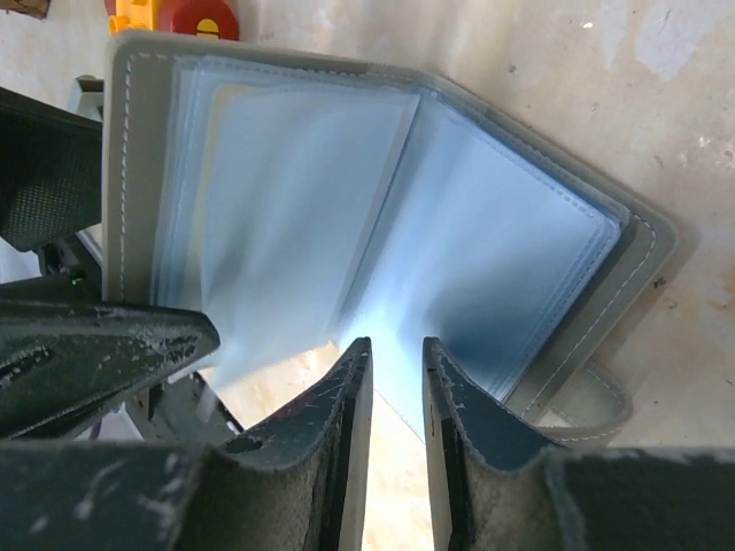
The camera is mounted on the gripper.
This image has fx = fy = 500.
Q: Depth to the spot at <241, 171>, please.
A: Roughly 0.119 meters
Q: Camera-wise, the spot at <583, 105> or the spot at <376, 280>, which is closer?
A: The spot at <583, 105>
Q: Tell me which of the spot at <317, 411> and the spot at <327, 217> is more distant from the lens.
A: The spot at <327, 217>
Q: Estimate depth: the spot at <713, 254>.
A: Roughly 0.101 meters
